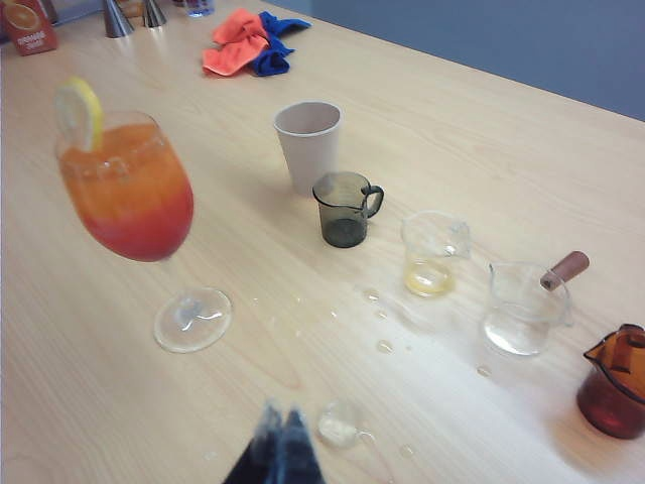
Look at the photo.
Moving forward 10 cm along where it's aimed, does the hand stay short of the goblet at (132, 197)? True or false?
true
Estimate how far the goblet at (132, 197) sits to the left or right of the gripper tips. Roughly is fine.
0.12 m left
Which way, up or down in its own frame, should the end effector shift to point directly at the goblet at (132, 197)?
down
